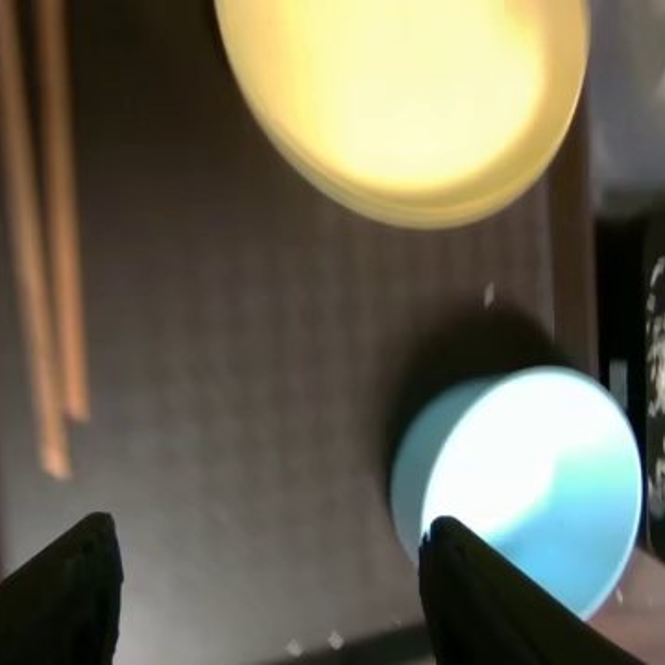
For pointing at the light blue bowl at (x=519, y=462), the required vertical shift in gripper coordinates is down.
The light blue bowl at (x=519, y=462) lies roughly 25 cm from the fingertips.
